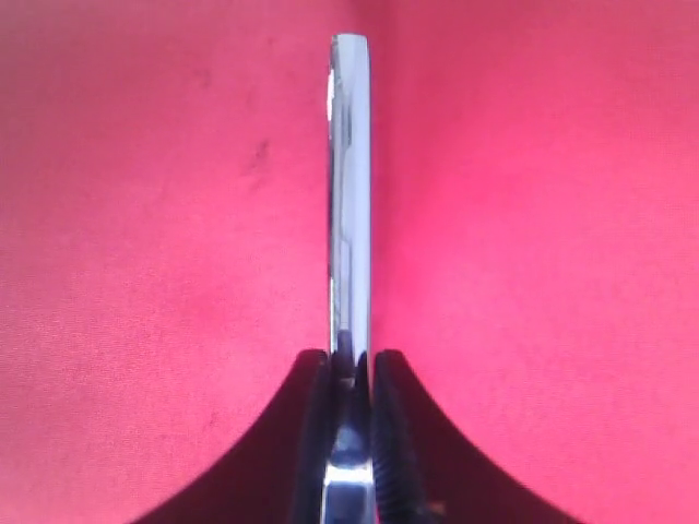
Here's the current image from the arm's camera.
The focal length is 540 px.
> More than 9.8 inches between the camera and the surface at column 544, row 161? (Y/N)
N
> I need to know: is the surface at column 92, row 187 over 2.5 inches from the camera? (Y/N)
Y
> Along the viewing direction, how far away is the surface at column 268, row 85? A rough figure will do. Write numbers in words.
six inches
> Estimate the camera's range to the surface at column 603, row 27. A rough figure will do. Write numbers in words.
six inches
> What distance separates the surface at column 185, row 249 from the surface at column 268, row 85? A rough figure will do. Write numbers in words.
two inches
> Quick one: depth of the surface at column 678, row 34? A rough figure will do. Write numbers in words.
six inches
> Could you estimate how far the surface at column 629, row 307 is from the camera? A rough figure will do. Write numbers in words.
six inches
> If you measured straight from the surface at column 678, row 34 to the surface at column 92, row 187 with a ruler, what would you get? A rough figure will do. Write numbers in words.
seven inches
